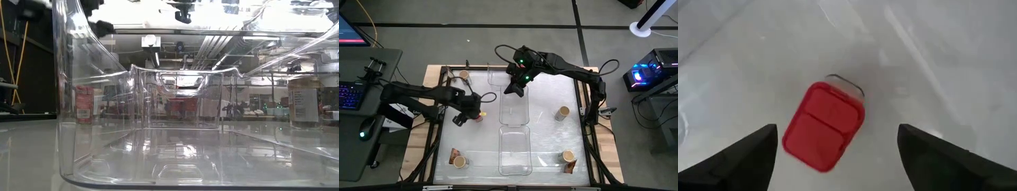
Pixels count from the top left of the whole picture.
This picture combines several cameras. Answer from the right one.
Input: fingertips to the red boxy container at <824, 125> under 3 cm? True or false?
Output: False.
